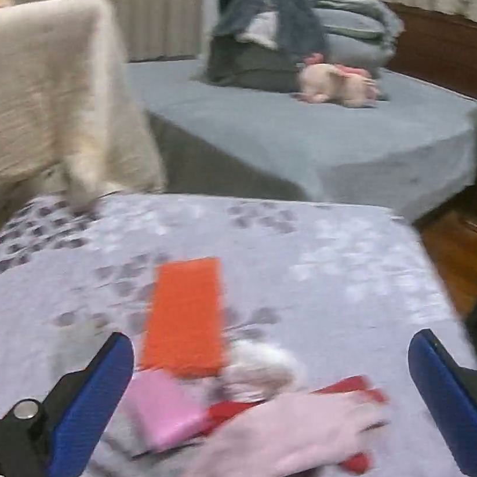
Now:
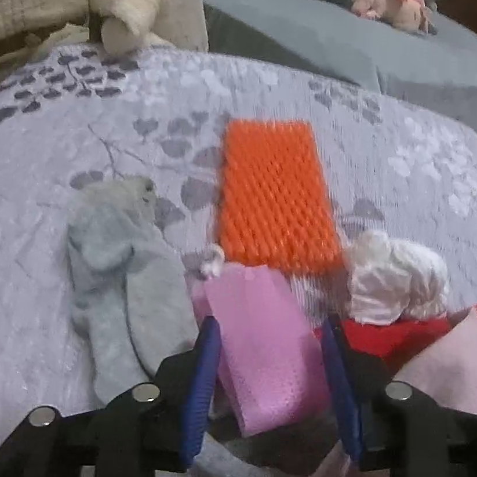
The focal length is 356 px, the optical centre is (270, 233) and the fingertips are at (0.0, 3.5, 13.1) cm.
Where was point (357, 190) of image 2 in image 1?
[260, 301]
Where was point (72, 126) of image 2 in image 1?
[54, 274]
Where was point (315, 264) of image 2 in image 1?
[205, 367]
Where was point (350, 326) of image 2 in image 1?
[221, 405]
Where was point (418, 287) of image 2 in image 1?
[271, 375]
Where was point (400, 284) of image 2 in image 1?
[258, 375]
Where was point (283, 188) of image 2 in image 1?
[190, 314]
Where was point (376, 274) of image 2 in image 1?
[238, 370]
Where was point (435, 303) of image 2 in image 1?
[293, 384]
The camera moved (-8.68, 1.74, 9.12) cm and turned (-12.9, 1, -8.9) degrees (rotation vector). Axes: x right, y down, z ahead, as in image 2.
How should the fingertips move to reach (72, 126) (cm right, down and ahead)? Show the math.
In image 1: (54, 274)
Lens distortion: too large to triangulate
Depth ~ 23.8 cm
Right of the camera ~ -15.4 cm
Down from the camera ~ -8.4 cm
Offset = (right, down, depth) - fingertips = (-15.4, -8.4, 23.8) - (0.0, 3.5, 13.1) = (-15.4, -11.9, 10.7) cm
Between the fingers? no
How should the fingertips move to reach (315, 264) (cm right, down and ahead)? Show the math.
In image 1: (205, 367)
Lens distortion: small
With the camera's turn undone = (205, 367) rotated by (12.9, -1, 8.9) degrees = (189, 271)
Disparity in x = 189 - 315 = -126 px
Pixels from centre = 189 - 270 = -81 px
Depth = (focal length * move right - pixels from centre * move ahead) / disparity = (356 * (-8.68) - (-81) * 9.12) / (-126) = (-3090.08 - (-738.72)) / (-126) = -2351.36 / (-126) = 18.7 cm
Right of the camera = (x - centre x) * depth / focal length = (315 - 270) * 18.7 / 356 = 2.4 cm
Down from the camera = (y - centre y) * depth / focal length = (264 - 233) * 18.7 / 356 = 1.6 cm
Offset = (right, down, depth) - fingertips = (2.4, 1.6, 18.7) - (0.0, 3.5, 13.1) = (2.4, -1.9, 5.6) cm
Between the fingers? no
